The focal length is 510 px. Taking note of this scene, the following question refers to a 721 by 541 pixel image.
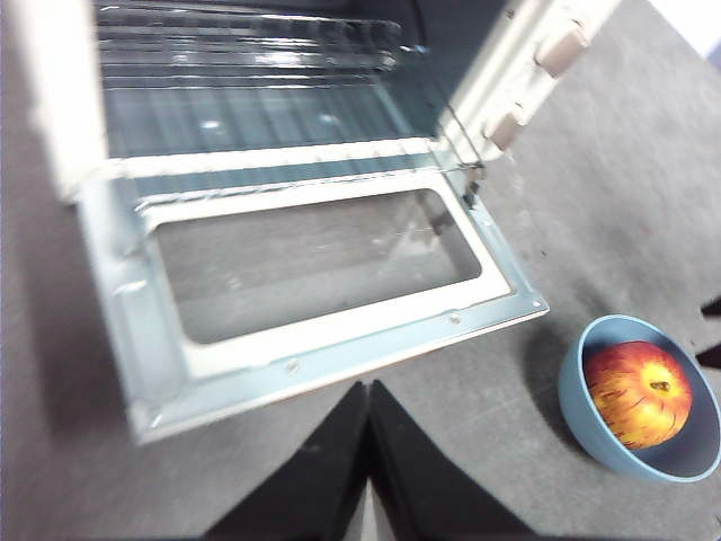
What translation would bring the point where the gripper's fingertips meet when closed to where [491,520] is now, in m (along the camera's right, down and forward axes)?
(0.015, 0.003, -0.057)

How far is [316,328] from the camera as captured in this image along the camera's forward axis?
0.32 meters

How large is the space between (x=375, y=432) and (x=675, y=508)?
0.40 meters

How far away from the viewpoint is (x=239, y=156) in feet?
1.14

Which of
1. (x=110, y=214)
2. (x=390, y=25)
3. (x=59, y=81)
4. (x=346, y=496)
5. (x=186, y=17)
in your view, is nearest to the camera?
(x=346, y=496)

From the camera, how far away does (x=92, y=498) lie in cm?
26.5

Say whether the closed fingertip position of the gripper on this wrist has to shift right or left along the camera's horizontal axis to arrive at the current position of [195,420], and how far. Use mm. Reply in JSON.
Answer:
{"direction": "left", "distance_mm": 90}

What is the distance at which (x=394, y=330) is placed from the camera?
33.5 cm

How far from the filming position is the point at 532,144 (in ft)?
1.91

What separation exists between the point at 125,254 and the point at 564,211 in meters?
0.42

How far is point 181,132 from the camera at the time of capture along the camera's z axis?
0.40 metres

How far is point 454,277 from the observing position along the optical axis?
1.432ft

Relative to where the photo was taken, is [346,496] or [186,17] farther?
[186,17]

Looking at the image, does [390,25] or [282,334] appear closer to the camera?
[282,334]

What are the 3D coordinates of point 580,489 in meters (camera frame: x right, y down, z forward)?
(0.152, 0.157, 0.369)

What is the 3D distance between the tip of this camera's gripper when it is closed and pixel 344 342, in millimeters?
195

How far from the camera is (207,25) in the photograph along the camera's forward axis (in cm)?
42.9

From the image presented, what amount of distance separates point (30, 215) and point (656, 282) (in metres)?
0.55

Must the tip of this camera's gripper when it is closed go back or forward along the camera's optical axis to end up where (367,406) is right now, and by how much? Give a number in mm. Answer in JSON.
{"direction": "back", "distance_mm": 19}

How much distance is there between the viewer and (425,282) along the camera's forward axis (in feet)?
1.39

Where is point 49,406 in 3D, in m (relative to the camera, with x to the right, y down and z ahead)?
(-0.174, 0.074, 0.280)

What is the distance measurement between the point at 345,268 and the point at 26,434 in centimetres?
22.5

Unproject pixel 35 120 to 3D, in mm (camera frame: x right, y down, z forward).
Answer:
(-242, -110, 373)

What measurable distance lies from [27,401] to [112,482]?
64 millimetres

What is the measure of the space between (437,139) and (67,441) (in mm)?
340

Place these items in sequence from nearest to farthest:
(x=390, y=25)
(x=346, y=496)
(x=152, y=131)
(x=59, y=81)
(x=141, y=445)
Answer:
1. (x=346, y=496)
2. (x=59, y=81)
3. (x=141, y=445)
4. (x=152, y=131)
5. (x=390, y=25)

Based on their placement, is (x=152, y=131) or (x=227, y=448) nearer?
(x=227, y=448)
